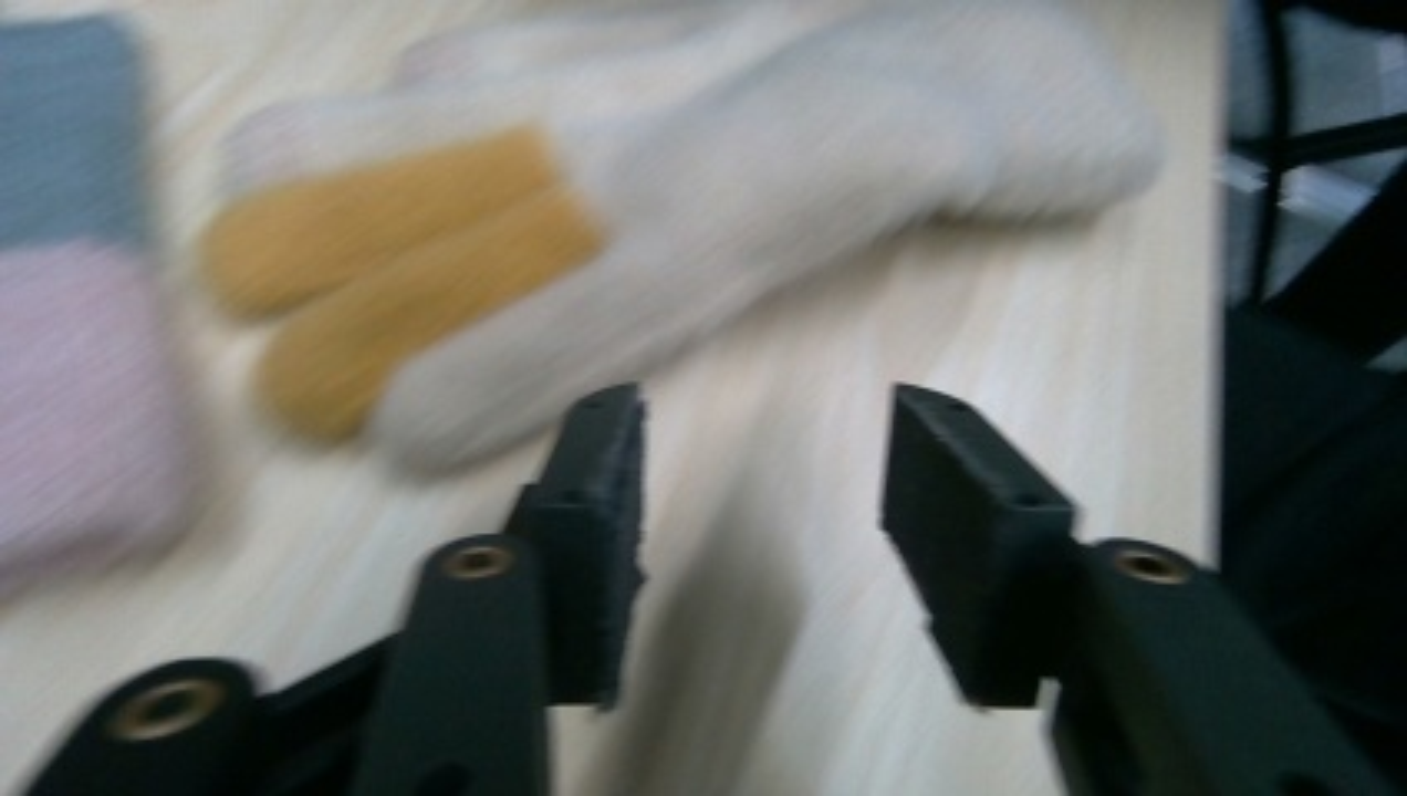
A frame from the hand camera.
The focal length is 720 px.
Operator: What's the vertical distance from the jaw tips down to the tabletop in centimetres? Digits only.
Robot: 2.2
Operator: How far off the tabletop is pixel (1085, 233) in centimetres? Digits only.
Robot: 0.0
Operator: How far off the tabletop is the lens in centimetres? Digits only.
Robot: 12.6
